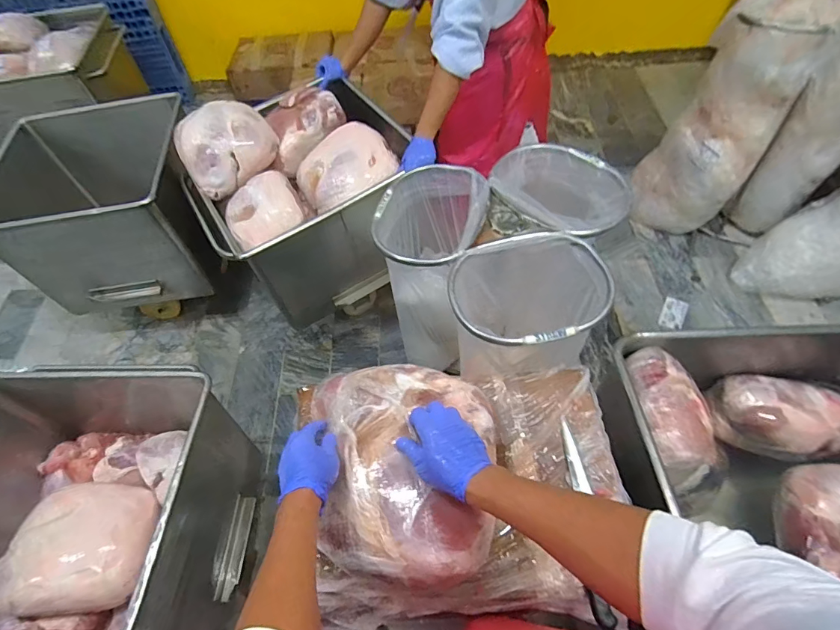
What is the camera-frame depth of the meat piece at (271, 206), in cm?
129.6
